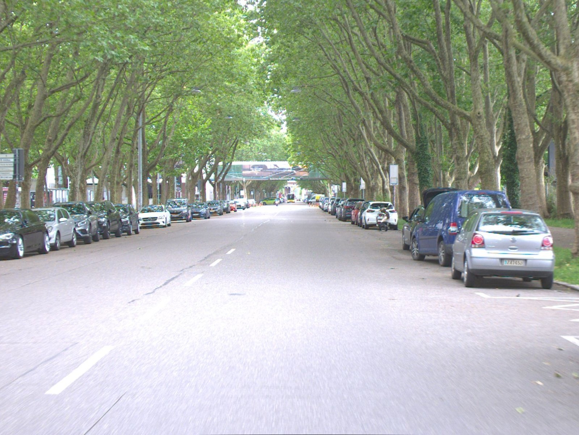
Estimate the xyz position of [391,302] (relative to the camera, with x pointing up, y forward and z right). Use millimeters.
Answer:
(-1304, 19147, 1581)

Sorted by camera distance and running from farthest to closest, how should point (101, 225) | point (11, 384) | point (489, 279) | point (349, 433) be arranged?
point (101, 225) → point (489, 279) → point (11, 384) → point (349, 433)

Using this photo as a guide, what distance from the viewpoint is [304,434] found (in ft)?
26.8

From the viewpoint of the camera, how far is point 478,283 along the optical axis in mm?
22651

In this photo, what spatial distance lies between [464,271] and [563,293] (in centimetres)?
373

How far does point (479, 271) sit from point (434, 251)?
9.18 meters

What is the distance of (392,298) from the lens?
20.1 m

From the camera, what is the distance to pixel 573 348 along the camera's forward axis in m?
13.3

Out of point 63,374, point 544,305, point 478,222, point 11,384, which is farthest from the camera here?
point 478,222

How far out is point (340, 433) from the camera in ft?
26.9

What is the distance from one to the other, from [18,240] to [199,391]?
25.6 metres

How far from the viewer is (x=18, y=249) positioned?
34734 millimetres

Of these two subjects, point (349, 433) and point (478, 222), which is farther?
point (478, 222)

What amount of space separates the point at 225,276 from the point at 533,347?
12162mm

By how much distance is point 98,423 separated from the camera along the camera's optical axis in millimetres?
8516

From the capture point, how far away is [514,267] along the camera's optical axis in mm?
22210

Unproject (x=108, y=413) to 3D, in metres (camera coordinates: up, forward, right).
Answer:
(-1.38, 8.87, -1.30)

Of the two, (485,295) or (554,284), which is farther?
(554,284)

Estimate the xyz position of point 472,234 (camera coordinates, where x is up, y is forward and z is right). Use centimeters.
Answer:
(-33, 2484, 366)

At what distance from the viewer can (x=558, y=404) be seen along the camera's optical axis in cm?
944

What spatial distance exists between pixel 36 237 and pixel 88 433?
28369 millimetres

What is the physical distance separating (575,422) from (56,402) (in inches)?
150

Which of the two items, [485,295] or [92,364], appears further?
[485,295]
